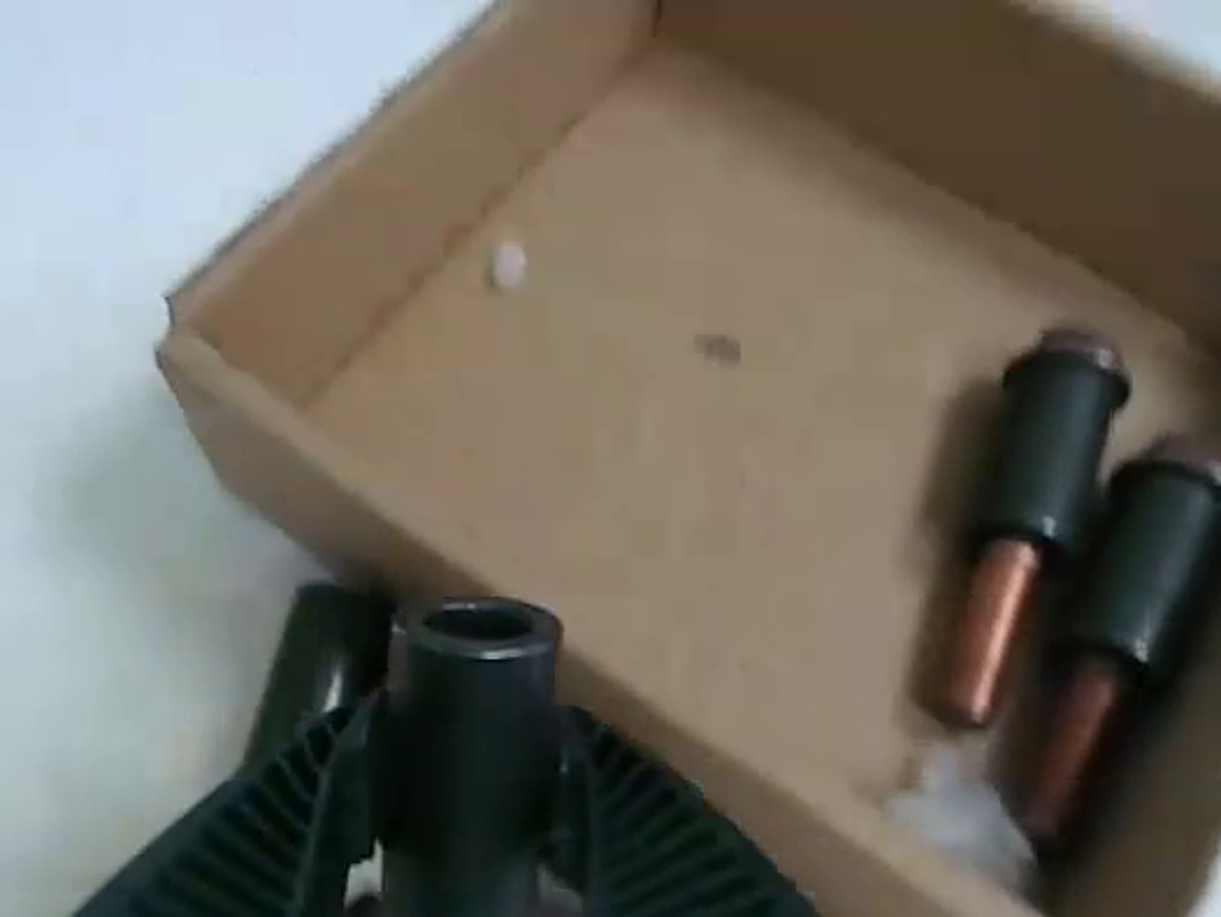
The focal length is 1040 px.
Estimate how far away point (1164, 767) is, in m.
0.15
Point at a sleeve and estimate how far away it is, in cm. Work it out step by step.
Pixel: (474, 699)
Endpoints: (377, 766), (558, 776)
Apparent span = sqrt((558 - 377)^2 + (776 - 766)^2) = 181 px
True span: about 2.1 cm
Depth = focal length * true span / apparent span = 1040 * 2.1 / 181 = 12.1 cm
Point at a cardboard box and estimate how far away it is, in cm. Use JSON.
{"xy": [414, 189], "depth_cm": 19.6}
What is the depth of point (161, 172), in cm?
23.8
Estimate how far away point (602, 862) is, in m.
0.10
